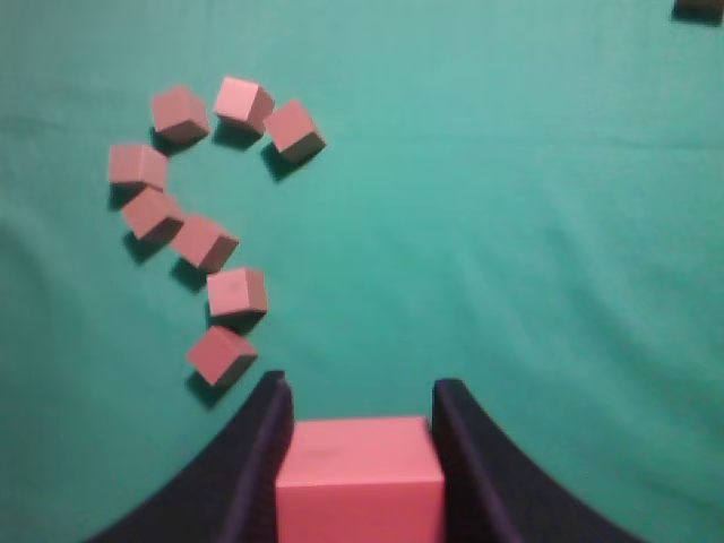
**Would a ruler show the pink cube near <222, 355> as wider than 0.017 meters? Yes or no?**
yes

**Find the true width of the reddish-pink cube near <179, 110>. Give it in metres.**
Around 0.039 meters across.

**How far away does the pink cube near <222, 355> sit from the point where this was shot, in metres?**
About 0.377 meters from the camera.

